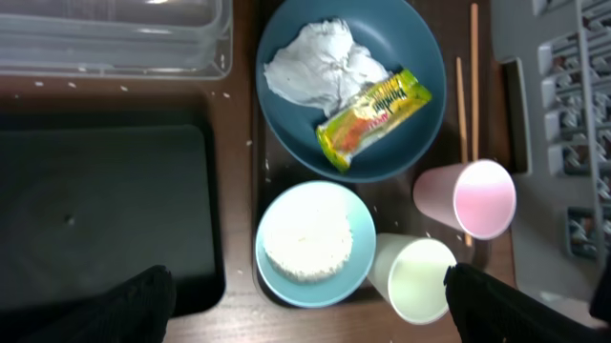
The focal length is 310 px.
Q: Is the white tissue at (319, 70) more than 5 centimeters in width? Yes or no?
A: Yes.
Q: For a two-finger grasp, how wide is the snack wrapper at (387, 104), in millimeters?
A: About 51 millimeters.
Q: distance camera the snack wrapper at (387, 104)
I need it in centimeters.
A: About 34.0 centimeters.
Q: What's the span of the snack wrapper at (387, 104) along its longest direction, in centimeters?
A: About 13.1 centimeters.
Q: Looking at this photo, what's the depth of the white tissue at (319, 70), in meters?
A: About 0.319 meters.
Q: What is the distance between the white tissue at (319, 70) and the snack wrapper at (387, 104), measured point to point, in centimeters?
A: About 8.3 centimeters.
